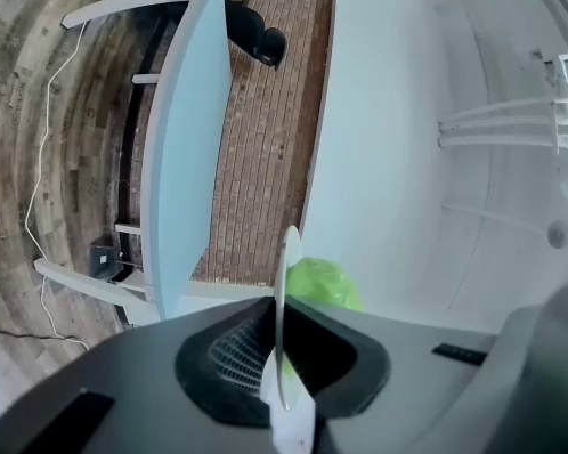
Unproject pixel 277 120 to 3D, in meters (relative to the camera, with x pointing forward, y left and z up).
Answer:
(1.066, 0.039, 0.742)

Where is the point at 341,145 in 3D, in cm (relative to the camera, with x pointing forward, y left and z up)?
(108.2, -40.3, 56.0)

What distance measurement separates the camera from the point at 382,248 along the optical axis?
4.618 ft

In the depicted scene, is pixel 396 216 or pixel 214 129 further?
pixel 396 216

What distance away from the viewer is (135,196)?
3.289ft

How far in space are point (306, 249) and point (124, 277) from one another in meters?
1.424

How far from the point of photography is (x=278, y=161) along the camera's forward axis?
115.0 centimetres

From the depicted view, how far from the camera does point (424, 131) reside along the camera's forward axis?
47.37 inches

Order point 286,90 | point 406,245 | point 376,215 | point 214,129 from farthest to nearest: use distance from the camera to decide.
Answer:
1. point 406,245
2. point 376,215
3. point 286,90
4. point 214,129

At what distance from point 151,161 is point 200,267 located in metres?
1.044

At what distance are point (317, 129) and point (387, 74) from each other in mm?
843

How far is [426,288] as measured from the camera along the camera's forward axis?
1.782 m

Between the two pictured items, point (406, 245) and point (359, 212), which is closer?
point (359, 212)

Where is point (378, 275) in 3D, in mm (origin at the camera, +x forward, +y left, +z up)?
(1491, -881, -463)

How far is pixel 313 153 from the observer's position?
114.6 centimetres

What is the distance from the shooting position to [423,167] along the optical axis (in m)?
1.293

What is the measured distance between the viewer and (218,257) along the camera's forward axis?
1235mm

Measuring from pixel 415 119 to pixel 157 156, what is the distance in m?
1.864

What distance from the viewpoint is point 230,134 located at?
102.3 centimetres

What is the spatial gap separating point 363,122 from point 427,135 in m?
0.784

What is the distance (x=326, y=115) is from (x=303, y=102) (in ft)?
0.730

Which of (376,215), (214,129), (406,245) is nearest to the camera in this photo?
(214,129)
